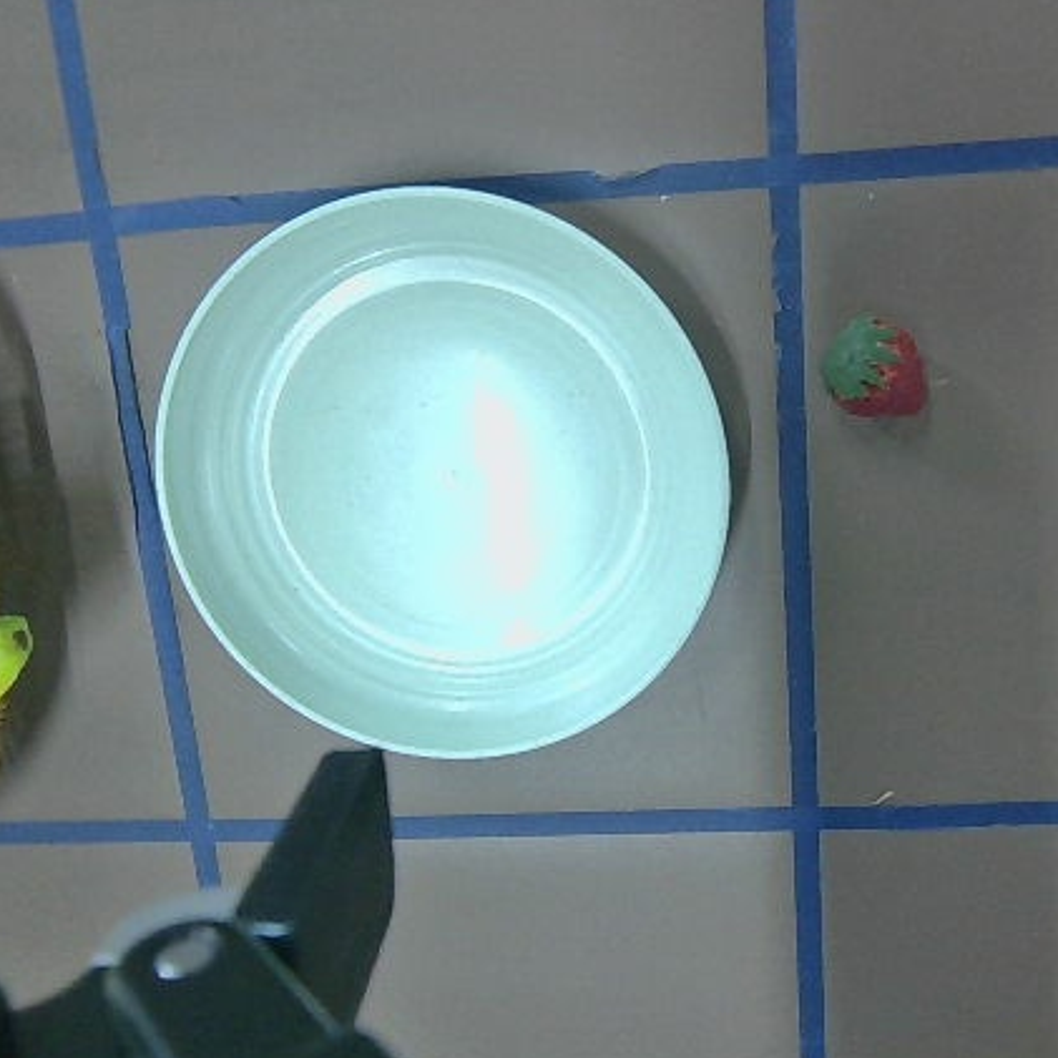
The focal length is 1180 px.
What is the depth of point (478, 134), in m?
0.39
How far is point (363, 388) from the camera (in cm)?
41.0
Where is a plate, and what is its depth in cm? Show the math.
Location: (443, 478)
Edges: (157, 472), (727, 472)
Size in the image = 727 - 157 = 570 px
Real size ≈ 19.6 cm
Distance from the camera = focal length * real size / size in the image = 1180 * 19.6 / 570 = 40.6 cm
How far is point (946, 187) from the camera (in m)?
0.38
